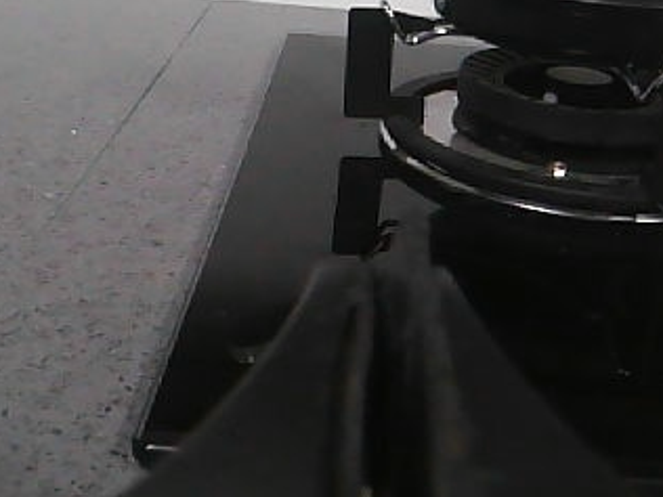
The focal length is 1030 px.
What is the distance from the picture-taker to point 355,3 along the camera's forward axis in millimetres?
729

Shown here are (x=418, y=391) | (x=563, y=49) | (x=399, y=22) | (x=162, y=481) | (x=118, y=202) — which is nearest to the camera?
(x=162, y=481)

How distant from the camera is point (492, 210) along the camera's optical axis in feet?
1.310

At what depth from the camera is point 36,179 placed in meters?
0.420

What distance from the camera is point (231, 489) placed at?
7.4 centimetres

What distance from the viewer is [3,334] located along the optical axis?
1.036 ft

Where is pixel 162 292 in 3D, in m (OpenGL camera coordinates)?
(-0.054, -0.014, -0.342)

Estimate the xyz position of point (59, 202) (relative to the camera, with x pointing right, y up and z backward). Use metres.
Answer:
(-0.103, 0.018, -0.400)

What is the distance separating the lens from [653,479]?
263 millimetres

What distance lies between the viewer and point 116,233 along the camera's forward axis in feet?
1.243

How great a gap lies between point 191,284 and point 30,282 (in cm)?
5.2

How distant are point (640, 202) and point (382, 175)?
0.352ft

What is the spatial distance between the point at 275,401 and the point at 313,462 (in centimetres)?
1.2

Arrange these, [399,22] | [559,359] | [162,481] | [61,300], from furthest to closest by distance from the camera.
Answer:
[399,22]
[61,300]
[559,359]
[162,481]

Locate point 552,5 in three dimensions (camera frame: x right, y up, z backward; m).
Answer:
(0.081, 0.089, -0.367)

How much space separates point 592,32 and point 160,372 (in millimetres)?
194

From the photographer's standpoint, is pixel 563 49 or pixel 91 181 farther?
pixel 91 181

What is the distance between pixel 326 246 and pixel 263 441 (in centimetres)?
29.0

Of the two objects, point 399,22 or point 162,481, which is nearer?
point 162,481

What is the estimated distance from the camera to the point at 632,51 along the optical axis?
36.6 centimetres

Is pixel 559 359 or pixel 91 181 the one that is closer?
pixel 559 359

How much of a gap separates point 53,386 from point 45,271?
0.067 meters

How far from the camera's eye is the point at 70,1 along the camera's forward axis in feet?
2.274
